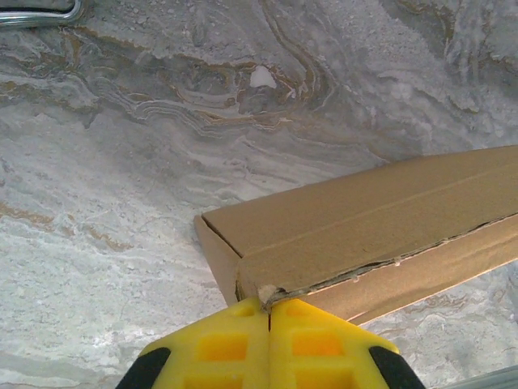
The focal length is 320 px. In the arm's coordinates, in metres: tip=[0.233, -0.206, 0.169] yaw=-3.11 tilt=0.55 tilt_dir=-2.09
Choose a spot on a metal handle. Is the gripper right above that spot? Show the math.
Metal handle: pixel (17, 18)
Where the gripper would land: (206, 247)
Offset right in the picture ≈ -0.118 m
Offset up in the picture ≈ 0.149 m
Picture right, in the arm's axes = (cos(yaw), sin(yaw)) = (cos(-3.11), sin(-3.11)) = (-1.000, -0.032)
Picture up, in the arm's axes = (-sin(yaw), cos(yaw)) = (0.032, -1.000)
Move = offset right × picture right + offset up × picture up = -0.118 × (-1.000, -0.032) + 0.149 × (0.032, -1.000) = (0.123, -0.145) m
Goal = tip + move = (0.233, -0.206) + (0.123, -0.145) = (0.356, -0.351) m
Distance to move = √(0.123² + (-0.145)²) = 0.190 m
Lined up (within 0.02 m)? 0.190 ≥ 0.02, so no
